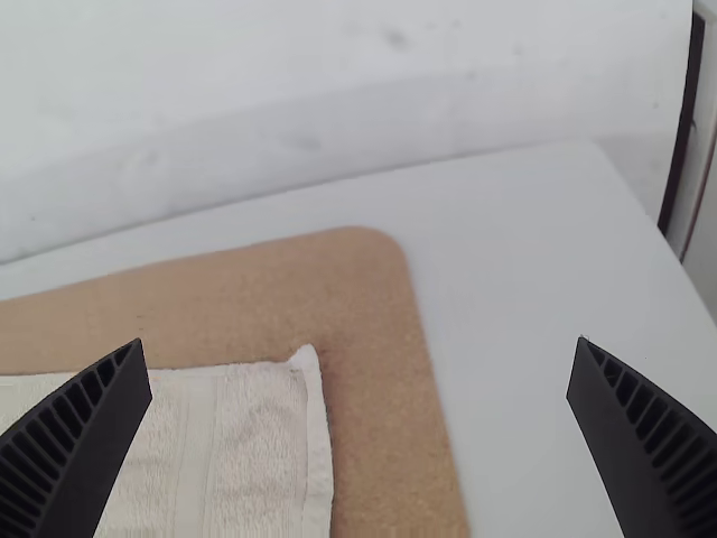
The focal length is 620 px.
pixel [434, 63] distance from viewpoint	68.1 cm.
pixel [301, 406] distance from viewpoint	33.7 cm.
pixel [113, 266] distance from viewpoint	46.1 cm.
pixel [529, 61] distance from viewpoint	68.4 cm.
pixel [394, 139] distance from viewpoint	76.4 cm.
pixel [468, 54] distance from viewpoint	67.4 cm.
